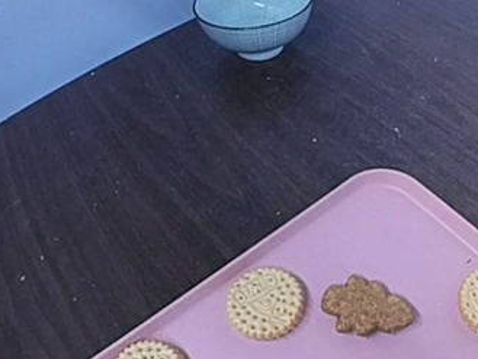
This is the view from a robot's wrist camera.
[request] Is it a mistake to think the flower-shaped cookie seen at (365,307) is larger in real life than the blue bowl seen at (252,12)? Return JSON.
[reply] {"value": "yes"}
[request] If a robot planned a grasp for the blue bowl seen at (252,12) assuming it was the size of the flower-shaped cookie, would it underestimate or overestimate the object's width? Return JSON.
[reply] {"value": "underestimate"}
[request] When the flower-shaped cookie is dragged toward the photo's centre, which side of it trails, right or left? Return JSON.
[reply] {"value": "right"}
